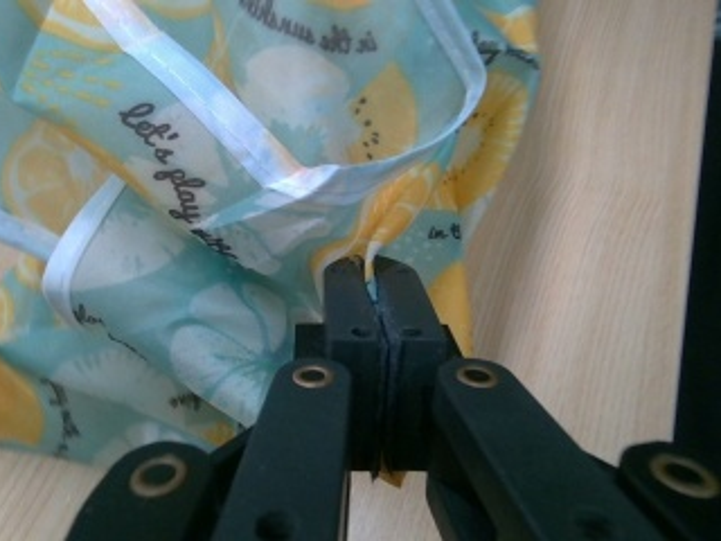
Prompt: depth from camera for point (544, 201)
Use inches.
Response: ~7.9 inches.

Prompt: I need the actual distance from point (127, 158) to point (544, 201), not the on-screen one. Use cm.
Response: ~15.9 centimetres.

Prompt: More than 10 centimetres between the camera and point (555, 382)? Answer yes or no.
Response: Yes.

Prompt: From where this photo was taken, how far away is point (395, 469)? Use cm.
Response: ~8.7 centimetres.

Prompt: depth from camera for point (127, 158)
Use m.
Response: ~0.096 metres.

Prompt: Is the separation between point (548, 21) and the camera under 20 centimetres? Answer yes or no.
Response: No.

